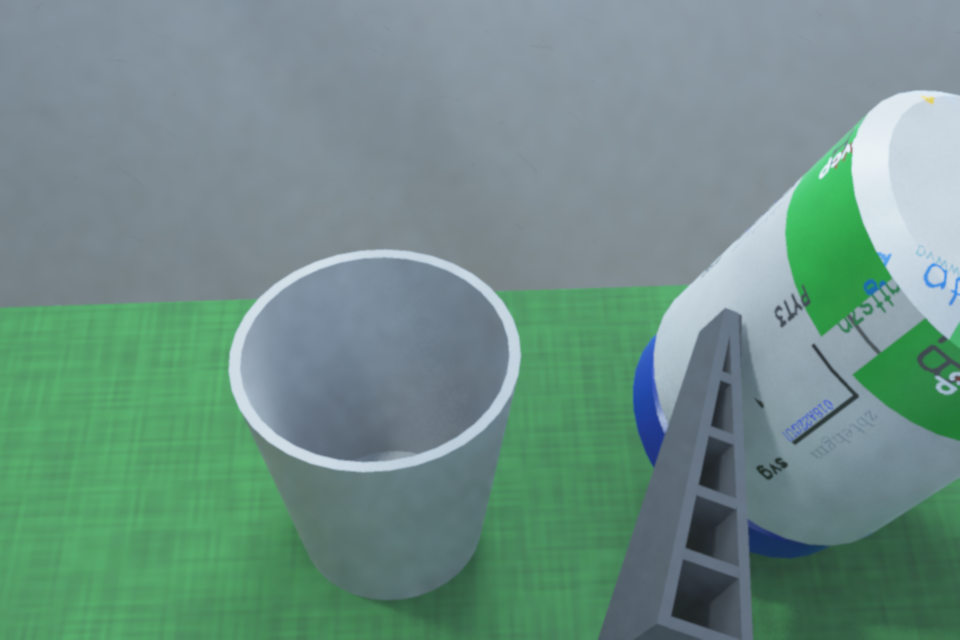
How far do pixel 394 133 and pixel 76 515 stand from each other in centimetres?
38.2

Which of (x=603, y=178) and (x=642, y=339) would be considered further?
(x=603, y=178)

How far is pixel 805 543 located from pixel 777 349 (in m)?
0.077

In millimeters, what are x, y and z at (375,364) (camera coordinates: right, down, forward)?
(-32, 14, 488)

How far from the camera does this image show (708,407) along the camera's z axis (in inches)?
15.11

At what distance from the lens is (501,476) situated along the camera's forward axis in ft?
1.670

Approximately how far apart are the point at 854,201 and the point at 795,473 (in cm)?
7.9

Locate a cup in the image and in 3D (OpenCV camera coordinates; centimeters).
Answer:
[380,397], at (-3.1, 2.4, 49.6)

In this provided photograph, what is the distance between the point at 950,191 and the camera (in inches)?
15.19

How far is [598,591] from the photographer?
48.0cm

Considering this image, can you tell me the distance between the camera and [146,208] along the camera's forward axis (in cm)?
87.4

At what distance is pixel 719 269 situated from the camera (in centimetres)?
43.6

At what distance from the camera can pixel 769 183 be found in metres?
0.873

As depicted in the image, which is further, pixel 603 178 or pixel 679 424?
pixel 603 178

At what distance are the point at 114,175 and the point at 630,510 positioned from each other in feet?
1.486

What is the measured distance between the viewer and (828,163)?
399mm

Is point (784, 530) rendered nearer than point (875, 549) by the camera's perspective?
Yes

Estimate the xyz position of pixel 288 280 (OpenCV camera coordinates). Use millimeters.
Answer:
(-55, -11, 456)
